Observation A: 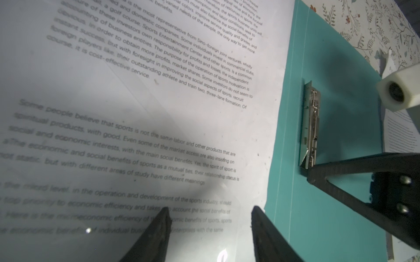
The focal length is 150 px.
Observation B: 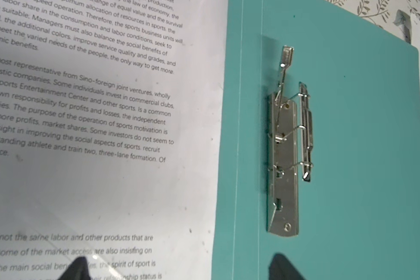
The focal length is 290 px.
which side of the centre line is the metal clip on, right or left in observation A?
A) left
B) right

B)

